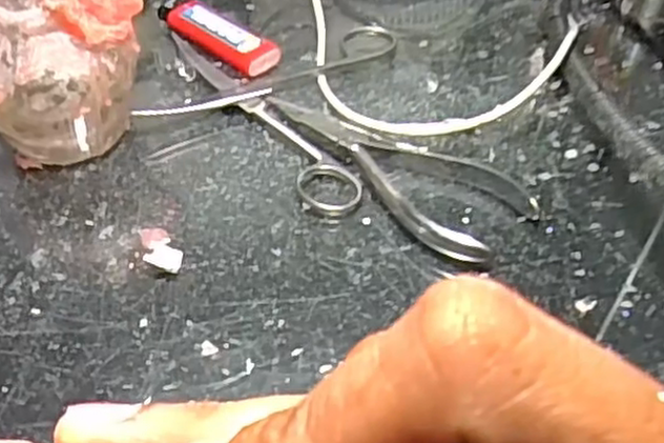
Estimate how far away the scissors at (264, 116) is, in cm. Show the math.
Edges: (148, 159), (395, 40)
Physical span parallel to the image plane ≈ 12.9 cm
Span in the image = √((395 − 148)² + (159 − 40)²) = 274 px
Focal length ≈ 770 px
Depth = focal length × physical span ÷ span in the image = 770 × 12.9 ÷ 274 = 36.3 cm
